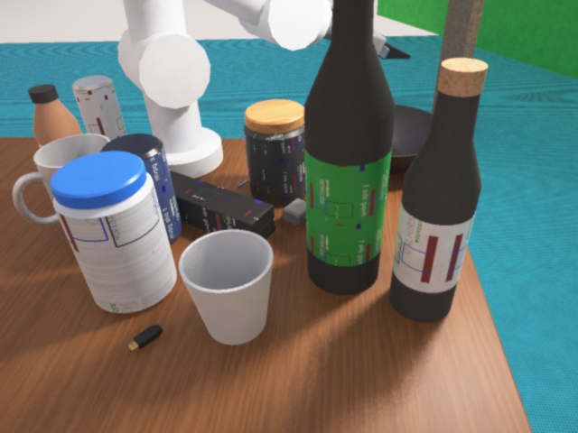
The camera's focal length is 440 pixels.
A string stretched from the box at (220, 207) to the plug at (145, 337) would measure 17cm.
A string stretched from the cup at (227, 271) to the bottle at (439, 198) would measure 21cm.
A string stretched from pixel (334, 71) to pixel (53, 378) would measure 35cm.
